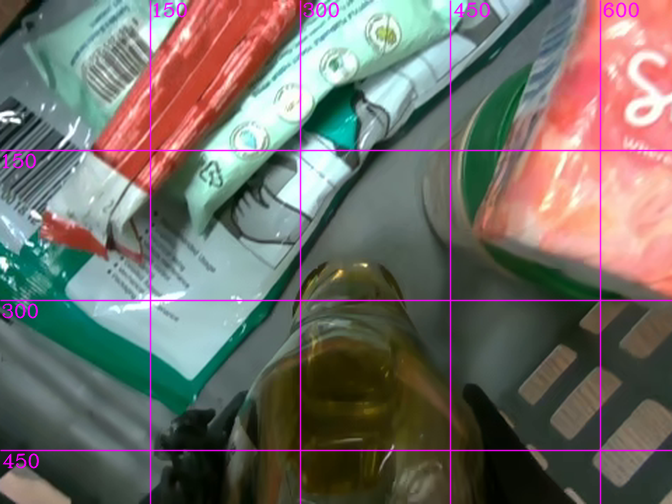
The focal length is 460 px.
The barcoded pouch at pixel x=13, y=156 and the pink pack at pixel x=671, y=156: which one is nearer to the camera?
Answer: The pink pack.
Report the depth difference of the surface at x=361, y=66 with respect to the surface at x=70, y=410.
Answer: -37 mm.
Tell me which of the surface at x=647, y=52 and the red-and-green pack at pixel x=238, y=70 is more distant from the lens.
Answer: The red-and-green pack at pixel x=238, y=70.
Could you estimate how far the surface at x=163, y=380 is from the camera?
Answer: 182 mm.
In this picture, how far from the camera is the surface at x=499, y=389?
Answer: 185 mm.
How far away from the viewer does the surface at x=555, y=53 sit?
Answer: 82 mm.
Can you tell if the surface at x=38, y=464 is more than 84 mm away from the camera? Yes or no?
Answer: Yes.
